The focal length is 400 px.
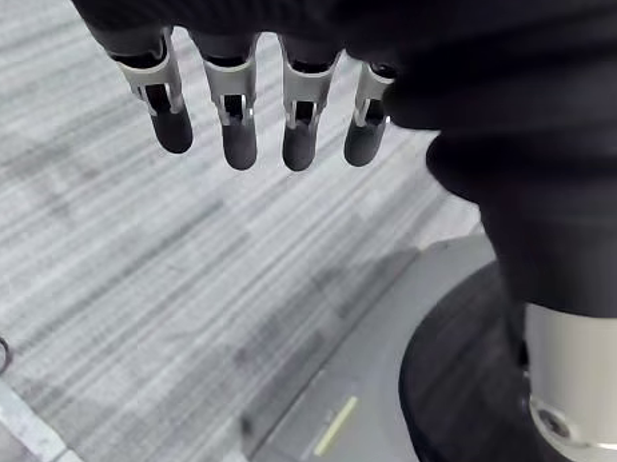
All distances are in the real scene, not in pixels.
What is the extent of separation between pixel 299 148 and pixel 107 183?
479 mm

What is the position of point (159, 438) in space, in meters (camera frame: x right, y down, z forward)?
(-0.205, 0.286, 0.566)

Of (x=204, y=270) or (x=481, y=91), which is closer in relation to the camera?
(x=481, y=91)

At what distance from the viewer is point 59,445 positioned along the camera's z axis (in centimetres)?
51.5

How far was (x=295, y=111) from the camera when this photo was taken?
0.534 feet

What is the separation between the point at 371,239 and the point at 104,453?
0.530 meters

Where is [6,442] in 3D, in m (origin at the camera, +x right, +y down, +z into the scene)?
(-0.359, 0.251, 0.490)

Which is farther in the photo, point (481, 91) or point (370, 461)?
point (370, 461)

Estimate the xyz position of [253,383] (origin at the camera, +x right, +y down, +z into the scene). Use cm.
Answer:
(-8.6, 23.7, 63.1)

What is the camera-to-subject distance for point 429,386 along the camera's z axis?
1.507 ft

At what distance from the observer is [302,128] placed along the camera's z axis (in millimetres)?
173

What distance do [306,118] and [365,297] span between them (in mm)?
614

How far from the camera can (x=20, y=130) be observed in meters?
0.527

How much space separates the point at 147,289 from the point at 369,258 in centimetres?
39.2

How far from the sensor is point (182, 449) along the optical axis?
1.892 feet

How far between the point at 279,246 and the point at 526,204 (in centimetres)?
64.1

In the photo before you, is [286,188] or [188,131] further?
[286,188]

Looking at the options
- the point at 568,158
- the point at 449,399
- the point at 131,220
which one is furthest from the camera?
the point at 131,220

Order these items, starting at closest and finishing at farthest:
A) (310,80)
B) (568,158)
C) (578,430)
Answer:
(568,158) < (578,430) < (310,80)

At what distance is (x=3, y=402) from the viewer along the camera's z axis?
49.4 cm

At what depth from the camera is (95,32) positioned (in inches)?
4.09

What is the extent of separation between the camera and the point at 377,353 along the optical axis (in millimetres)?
621

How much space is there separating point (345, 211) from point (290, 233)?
12.3cm
